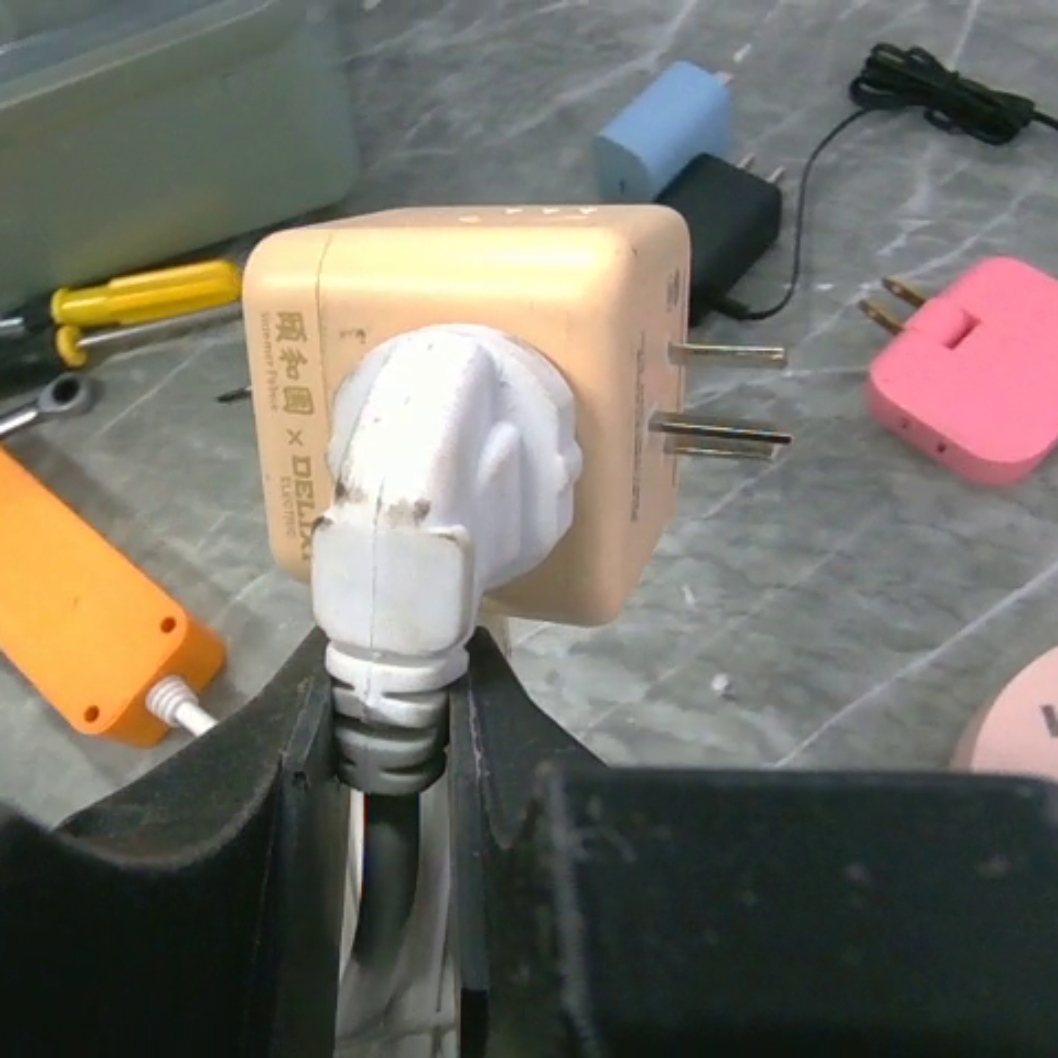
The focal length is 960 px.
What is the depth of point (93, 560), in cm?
32.9
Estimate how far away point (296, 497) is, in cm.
14.4
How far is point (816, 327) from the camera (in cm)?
32.6
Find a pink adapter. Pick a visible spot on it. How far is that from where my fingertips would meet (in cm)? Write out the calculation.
Where the fingertips would meet: at (410, 645), depth ≈ 14.9 cm
Pink adapter: at (1010, 351), depth ≈ 28.7 cm
Ahead = object depth − fingertip depth = 28.7 − 14.9 = 13.8 cm
Right of the fingertips ≈ 17.6 cm
Down from the fingertips ≈ -7.1 cm
Straight-line distance = √(ahead² + right² + down²) = √(13.8² + 17.6² + (-7.1)²) = 23.5 cm
